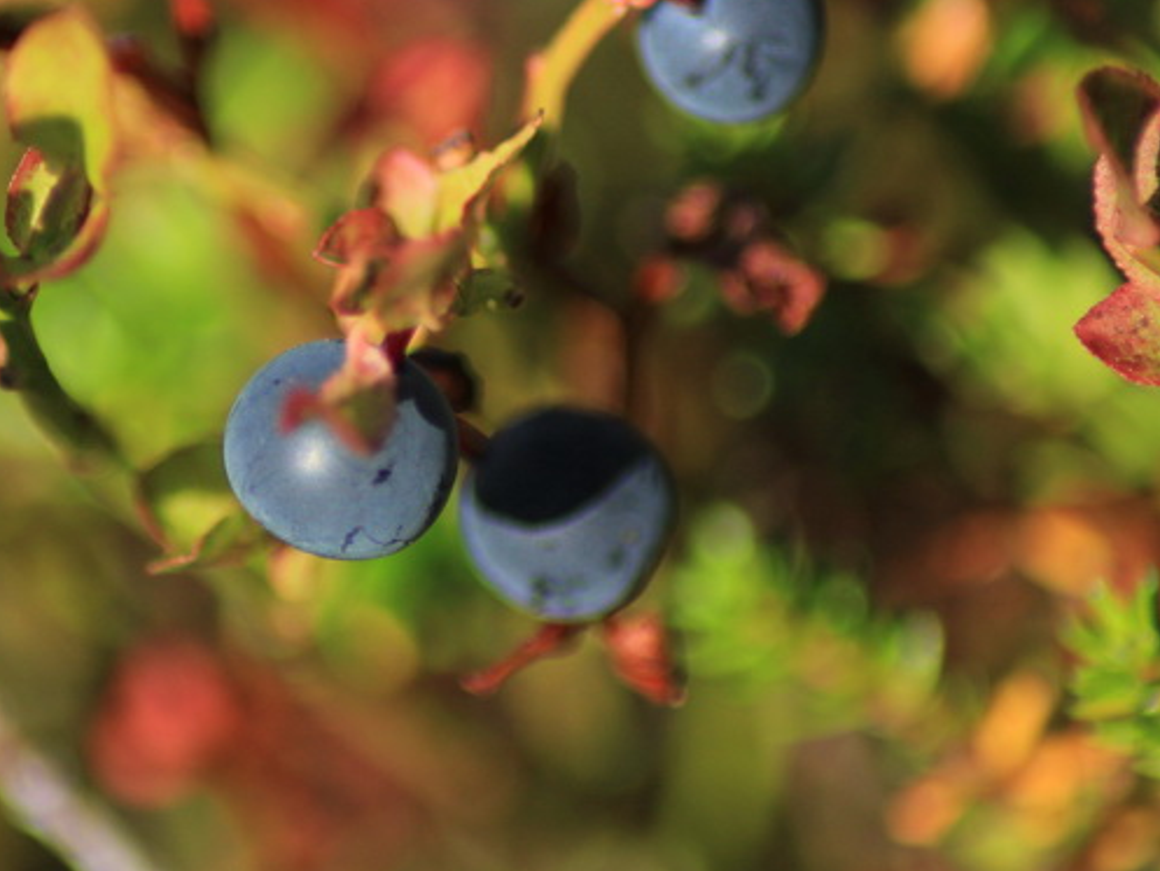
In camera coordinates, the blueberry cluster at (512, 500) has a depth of 0.090 m.
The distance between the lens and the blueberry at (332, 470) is 0.082 m.
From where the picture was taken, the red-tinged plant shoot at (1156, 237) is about 0.082 m away.
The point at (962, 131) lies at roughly 0.120 m from the camera.
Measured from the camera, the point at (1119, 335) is 0.082 m away.
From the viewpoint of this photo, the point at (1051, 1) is 0.110 m away.
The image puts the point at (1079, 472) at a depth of 0.122 m.
